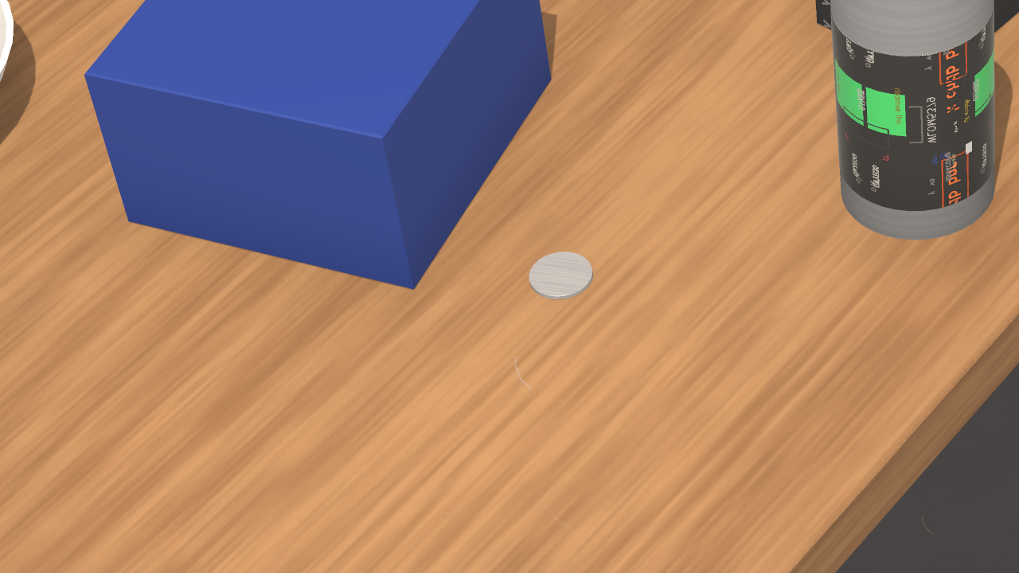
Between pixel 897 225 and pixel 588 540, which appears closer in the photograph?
pixel 588 540

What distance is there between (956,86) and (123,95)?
0.313 meters

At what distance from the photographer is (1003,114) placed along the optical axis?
1.088 m

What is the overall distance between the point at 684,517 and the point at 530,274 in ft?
0.451

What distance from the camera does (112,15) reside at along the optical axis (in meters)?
1.206

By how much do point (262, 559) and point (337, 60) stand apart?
0.195 m

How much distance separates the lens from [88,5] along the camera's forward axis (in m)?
1.214

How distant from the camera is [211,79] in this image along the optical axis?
104.0cm

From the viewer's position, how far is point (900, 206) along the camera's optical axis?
40.66 inches

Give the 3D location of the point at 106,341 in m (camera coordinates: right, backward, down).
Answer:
(-0.155, -1.059, 0.021)

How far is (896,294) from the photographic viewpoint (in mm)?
1024

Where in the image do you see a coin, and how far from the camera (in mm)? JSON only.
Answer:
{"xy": [560, 275], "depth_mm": 1050}

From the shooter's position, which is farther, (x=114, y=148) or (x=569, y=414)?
(x=114, y=148)

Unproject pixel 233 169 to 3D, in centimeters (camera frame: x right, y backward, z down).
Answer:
(-10.5, -105.4, -4.5)

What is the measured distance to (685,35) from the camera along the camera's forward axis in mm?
1147

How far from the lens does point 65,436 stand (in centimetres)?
102.5

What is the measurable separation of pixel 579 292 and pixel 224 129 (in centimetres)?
14.7
